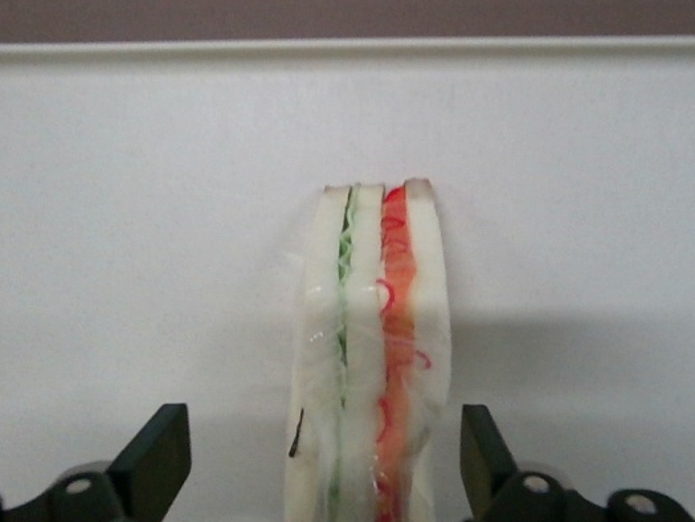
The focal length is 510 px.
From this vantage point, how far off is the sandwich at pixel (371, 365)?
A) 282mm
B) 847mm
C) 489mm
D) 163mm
D
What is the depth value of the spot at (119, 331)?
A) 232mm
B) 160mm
A
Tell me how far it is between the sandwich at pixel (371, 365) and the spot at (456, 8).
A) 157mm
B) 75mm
A
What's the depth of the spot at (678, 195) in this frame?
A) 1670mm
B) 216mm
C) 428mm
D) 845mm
B
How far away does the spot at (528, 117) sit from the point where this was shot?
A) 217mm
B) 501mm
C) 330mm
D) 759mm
A
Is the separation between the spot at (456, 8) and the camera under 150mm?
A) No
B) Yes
A
